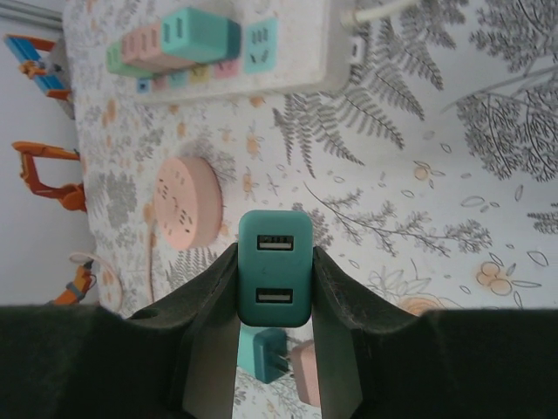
Pushing the teal plug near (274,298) to the white power strip moves it, in depth from the camera, farther
The way the teal plug must go, vertically in the frame, to land at the white power strip is up.
